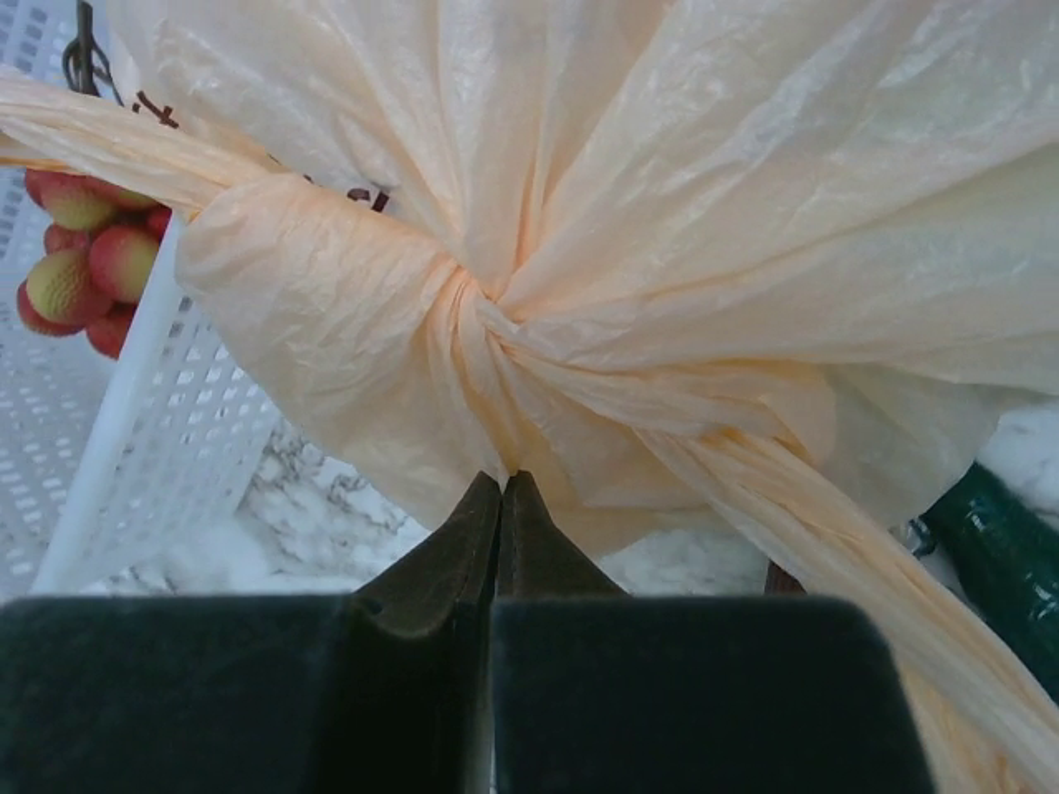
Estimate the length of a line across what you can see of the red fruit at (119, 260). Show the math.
Actual size ≈ 3.7 cm
Edges: (107, 295), (132, 227)
Size in the image = √((132 − 107)² + (295 − 227)²) = 72 px
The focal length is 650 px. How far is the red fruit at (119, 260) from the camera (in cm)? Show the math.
Distance from the camera = focal length × actual size / size in the image = 650 × 3.7 / 72 = 33.4 cm
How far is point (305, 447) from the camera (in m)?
0.32
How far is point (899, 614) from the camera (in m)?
0.11
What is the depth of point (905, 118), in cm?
11.1
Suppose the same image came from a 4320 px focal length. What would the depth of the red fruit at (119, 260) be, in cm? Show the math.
Distance from the camera = focal length × actual size / size in the image = 4320 × 3.7 / 72 = 222.0 cm
